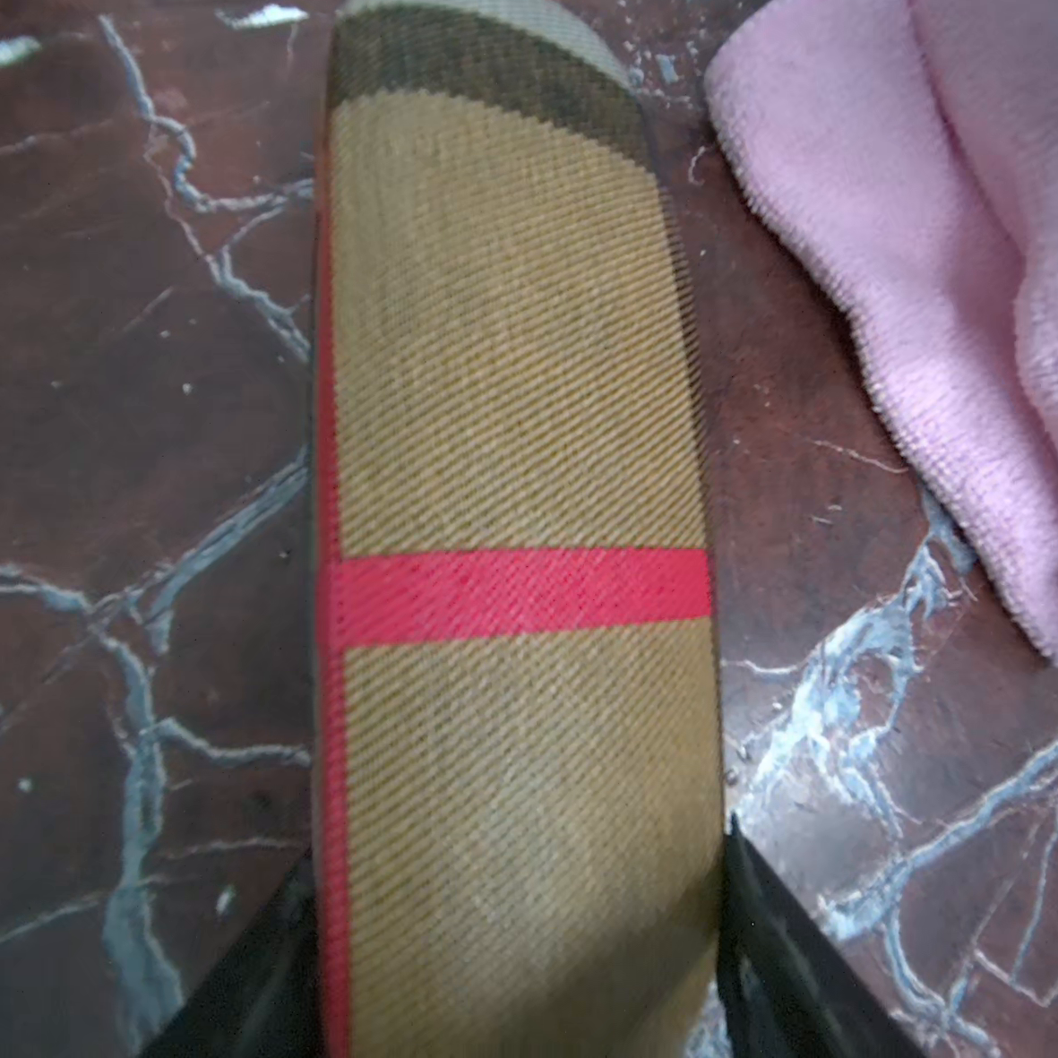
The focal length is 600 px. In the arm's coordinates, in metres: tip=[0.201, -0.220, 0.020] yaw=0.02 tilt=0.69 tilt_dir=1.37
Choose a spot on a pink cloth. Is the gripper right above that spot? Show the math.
Pink cloth: at (955, 130)
Going straight down, the gripper lands at: (527, 857)
Gap right in the image ≈ 0.100 m
Gap up in the image ≈ 0.139 m
Image right, in the arm's axes = (cos(yaw), sin(yaw)) = (cos(0.02), sin(0.02)) = (1.000, 0.020)
Image up, in the arm's axes = (-sin(yaw), cos(yaw)) = (-0.020, 1.000)
Move = gap right · image right + gap up · image up = 0.100 · (1.000, 0.020) + 0.139 · (-0.020, 1.000) = (0.097, 0.141) m
New position = tip + move = (0.201, -0.220) + (0.097, 0.141) = (0.298, -0.079) m
Distance to move = √(0.097² + 0.141²) = 0.171 m
Lined up (within 0.02 m)? 0.171 ≥ 0.02, so no
